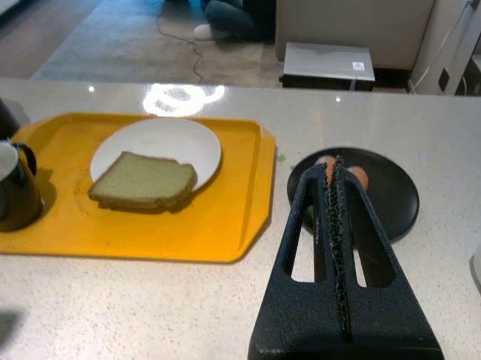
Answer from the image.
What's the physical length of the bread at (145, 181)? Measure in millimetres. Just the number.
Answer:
141
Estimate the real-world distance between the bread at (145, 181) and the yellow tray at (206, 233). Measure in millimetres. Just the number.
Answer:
124
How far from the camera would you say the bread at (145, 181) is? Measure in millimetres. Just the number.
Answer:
534
